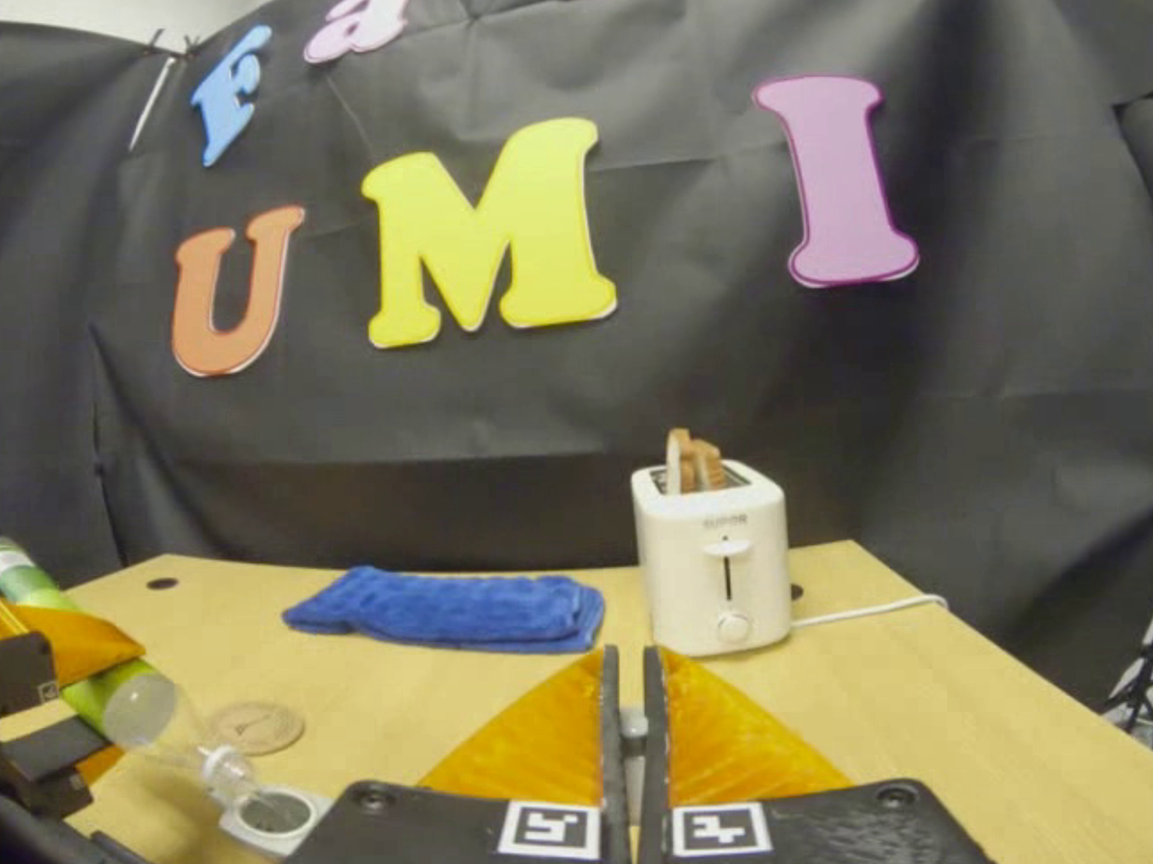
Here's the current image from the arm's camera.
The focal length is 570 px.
**Question:** Ignore everything else; how wide is the white toaster?
**Answer:** That'd be about 123 mm.

**Question:** distance the blue towel @ x=484, y=612 and the round coaster @ x=253, y=725
**Answer:** 275 mm

**Question:** Hey, which is nearer the camera, the blue towel or the round coaster @ x=253, y=725?
**Answer:** It's the round coaster.

